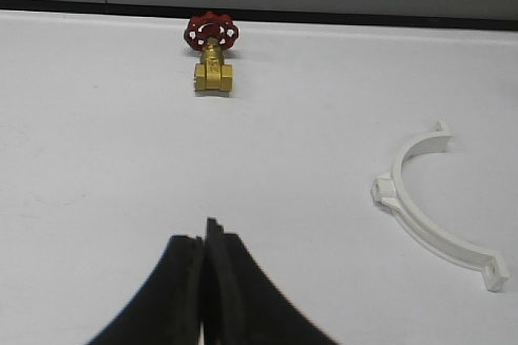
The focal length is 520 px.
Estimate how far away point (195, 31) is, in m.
0.49
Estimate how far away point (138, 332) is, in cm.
7.9
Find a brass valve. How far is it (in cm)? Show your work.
Position in the image: (212, 33)
Edges: (209, 90), (212, 12)
Size in the image = √((212 - 209)² + (90 - 12)²) = 78 px
Actual size ≈ 7.4 cm
Depth = focal length × actual size / size in the image = 520 × 7.4 / 78 = 49.3 cm
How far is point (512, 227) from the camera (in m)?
0.40
